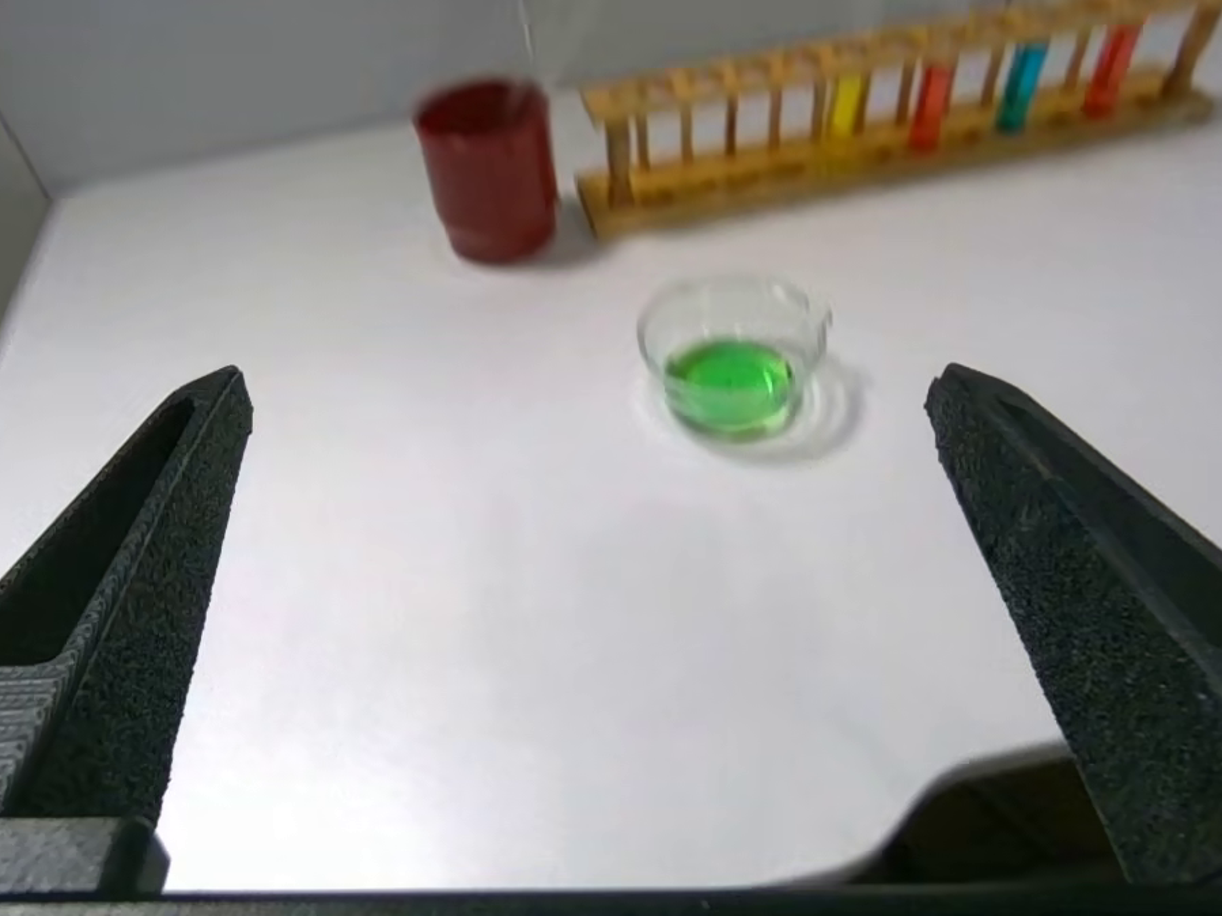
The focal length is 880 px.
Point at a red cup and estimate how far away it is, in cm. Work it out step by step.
Pixel: (488, 186)
Edge pixels: (477, 80), (497, 261)
Apparent size = sqrt((497 - 477)^2 + (261 - 80)^2) = 182 px
True size ≈ 11.2 cm
Distance from the camera = focal length * true size / apparent size = 880 * 11.2 / 182 = 54.2 cm
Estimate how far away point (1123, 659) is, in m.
0.083
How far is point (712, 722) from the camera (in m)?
0.323
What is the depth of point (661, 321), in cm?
45.1
